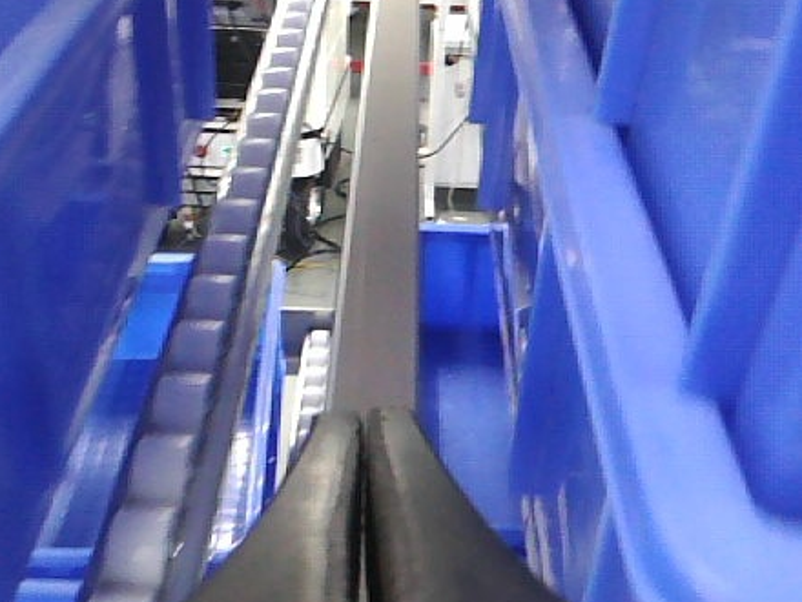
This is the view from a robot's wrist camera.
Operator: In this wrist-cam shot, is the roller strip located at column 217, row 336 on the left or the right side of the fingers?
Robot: Left.
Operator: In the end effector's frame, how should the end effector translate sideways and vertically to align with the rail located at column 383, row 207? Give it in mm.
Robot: 17 mm to the right / 89 mm down.
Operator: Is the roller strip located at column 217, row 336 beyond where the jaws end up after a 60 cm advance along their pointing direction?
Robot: No.
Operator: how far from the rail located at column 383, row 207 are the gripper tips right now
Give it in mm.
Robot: Approximately 388 mm.
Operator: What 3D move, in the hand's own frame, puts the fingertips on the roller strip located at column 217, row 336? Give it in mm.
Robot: 64 mm to the left / 120 mm down / 280 mm forward.
